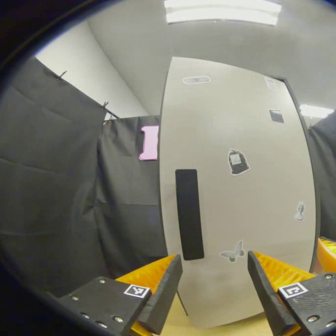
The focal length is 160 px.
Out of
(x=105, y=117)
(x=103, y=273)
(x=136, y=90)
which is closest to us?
(x=103, y=273)

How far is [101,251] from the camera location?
0.847ft

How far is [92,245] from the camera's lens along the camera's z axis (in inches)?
9.68

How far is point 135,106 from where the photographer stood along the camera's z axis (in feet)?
2.473

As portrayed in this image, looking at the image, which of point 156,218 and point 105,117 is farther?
point 105,117

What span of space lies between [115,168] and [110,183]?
38mm

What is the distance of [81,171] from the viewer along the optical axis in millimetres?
279

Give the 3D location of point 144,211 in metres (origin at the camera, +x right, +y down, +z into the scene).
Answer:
(-0.048, 0.091, 0.284)

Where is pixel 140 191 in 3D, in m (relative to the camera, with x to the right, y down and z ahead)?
(-0.055, 0.051, 0.303)

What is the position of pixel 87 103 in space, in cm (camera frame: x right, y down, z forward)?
(-20.0, -16.6, 30.5)

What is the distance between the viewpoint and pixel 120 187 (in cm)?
30.2

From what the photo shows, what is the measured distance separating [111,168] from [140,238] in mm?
168

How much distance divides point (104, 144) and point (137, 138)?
0.253 ft

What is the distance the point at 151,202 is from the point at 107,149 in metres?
0.162

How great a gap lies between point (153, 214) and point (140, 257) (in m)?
0.105

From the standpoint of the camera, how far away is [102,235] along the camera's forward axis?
26.8 centimetres

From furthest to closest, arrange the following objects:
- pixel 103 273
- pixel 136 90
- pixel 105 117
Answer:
pixel 136 90 → pixel 105 117 → pixel 103 273

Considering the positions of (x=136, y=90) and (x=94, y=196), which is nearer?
(x=94, y=196)

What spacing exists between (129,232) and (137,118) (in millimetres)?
292

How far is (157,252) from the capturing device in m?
0.257

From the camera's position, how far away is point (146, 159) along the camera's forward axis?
0.335 metres

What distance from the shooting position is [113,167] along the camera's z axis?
317 mm

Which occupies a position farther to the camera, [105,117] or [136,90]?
[136,90]
